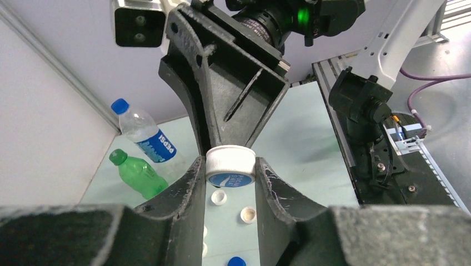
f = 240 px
Weighing the green cap at (118, 156) against the white bottle cap at (229, 158) for camera distance, the nearer is the white bottle cap.
The estimated width of the white bottle cap at (229, 158) is 26 mm.
The photo places the blue cap at (120, 106) at a depth of 461 mm.
